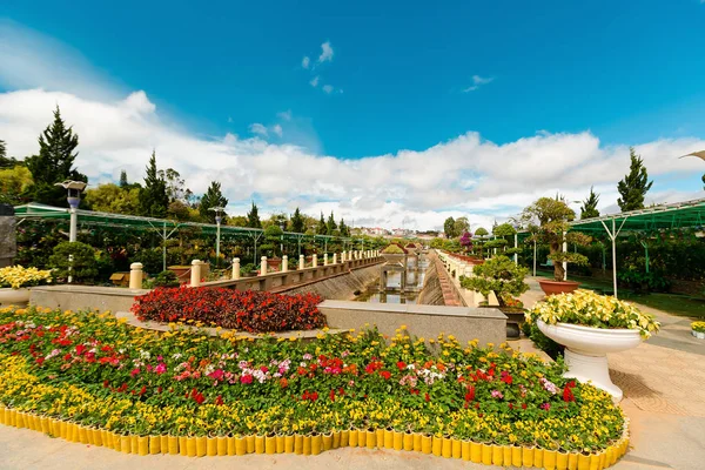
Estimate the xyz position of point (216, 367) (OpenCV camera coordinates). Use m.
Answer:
(-1.53, 1.49, 3.28)

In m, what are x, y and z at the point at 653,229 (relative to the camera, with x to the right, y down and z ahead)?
(12.50, -0.22, 12.03)

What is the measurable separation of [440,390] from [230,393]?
2.12m

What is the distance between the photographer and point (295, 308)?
165 inches

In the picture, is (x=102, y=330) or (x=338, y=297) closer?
(x=102, y=330)

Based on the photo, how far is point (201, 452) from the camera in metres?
2.45

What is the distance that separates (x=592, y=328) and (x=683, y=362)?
128 inches

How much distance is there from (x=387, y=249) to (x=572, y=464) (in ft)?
73.9

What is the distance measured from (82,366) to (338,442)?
3222mm

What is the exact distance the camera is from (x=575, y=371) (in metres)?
3.46

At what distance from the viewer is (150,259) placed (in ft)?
44.7

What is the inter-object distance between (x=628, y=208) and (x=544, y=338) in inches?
1096

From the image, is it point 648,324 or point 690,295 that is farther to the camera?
point 690,295

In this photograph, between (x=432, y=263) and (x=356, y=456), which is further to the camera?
(x=432, y=263)

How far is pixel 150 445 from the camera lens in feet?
8.14

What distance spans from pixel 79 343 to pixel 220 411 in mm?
2731

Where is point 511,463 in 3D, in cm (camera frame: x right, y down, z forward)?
(128, 183, 233)

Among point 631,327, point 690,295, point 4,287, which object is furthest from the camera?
point 690,295

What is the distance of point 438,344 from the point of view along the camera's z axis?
12.5 ft

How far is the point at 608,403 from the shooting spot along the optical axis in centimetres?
286

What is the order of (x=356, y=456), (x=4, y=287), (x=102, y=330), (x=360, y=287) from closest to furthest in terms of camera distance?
(x=356, y=456) < (x=102, y=330) < (x=4, y=287) < (x=360, y=287)

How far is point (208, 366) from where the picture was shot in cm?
327

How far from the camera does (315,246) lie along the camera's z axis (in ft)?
91.8
